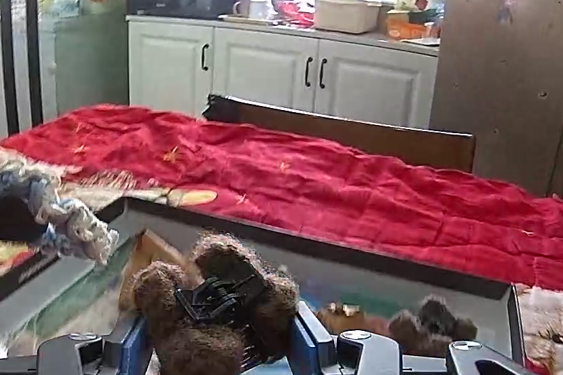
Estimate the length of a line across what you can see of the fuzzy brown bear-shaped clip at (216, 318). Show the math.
Actual span ≈ 4.1 cm
Opposite edges: (155, 350), (291, 279)
Apparent span = √((291 − 155)² + (350 − 279)²) = 153 px
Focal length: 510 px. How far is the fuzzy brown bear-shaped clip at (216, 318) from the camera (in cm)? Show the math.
Distance = focal length × actual span / apparent span = 510 × 4.1 / 153 = 13.7 cm
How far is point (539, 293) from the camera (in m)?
0.360
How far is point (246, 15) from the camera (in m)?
2.044
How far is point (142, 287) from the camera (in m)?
0.133
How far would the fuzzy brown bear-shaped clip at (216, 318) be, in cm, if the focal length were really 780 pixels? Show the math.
Distance = focal length × actual span / apparent span = 780 × 4.1 / 153 = 20.9 cm
